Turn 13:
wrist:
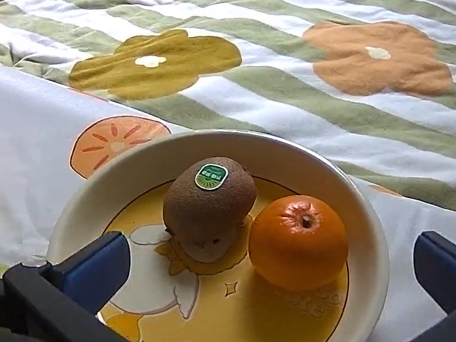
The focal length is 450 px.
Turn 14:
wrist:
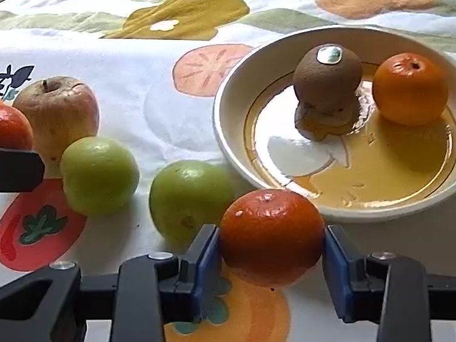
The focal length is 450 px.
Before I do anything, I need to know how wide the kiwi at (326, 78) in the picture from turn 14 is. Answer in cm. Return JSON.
{"result_cm": 4.8}
